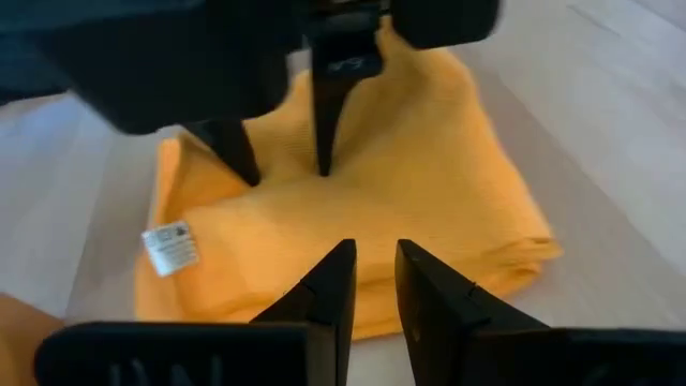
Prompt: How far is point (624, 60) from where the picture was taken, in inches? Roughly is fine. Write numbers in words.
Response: Eight inches

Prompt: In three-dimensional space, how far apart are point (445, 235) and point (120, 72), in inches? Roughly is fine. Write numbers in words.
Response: Five inches

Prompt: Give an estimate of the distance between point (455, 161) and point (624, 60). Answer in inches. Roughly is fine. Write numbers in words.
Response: Five inches

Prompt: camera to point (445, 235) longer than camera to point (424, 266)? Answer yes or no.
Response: Yes

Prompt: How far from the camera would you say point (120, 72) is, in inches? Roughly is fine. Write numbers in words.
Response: Three inches

